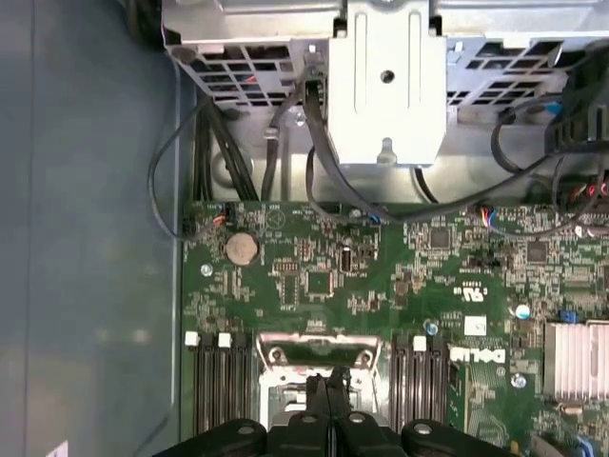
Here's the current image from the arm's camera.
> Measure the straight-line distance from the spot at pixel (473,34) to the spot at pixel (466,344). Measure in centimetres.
Going straight from the spot at pixel (473,34) to the spot at pixel (466,344) covers 17.2 centimetres.
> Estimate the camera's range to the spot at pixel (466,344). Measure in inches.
The depth of the spot at pixel (466,344) is 9.1 inches.
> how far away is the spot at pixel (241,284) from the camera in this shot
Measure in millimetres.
In this image, the depth of the spot at pixel (241,284) is roughly 243 millimetres.
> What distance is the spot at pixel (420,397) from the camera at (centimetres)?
Looking through the camera, the spot at pixel (420,397) is about 23.1 centimetres away.
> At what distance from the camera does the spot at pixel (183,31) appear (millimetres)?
From where the picture was taken, the spot at pixel (183,31) is about 164 millimetres away.
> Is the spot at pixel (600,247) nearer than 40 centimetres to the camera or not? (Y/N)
Y
